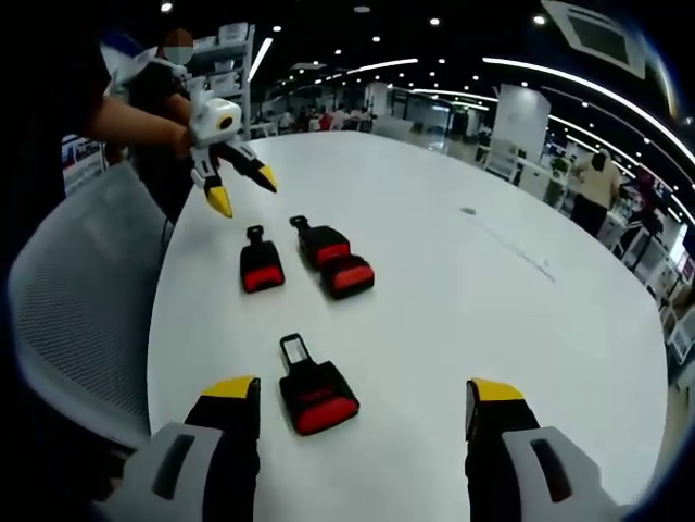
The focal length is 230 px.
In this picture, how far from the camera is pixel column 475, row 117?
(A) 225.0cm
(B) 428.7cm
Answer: B
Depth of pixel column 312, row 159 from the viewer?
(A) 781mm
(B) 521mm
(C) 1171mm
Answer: A
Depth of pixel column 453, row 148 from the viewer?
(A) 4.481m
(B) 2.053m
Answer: A
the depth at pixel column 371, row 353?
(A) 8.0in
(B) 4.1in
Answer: A
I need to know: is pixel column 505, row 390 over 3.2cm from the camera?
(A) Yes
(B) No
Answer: A
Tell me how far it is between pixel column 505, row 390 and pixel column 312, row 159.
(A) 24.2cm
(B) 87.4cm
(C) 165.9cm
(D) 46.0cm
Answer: B
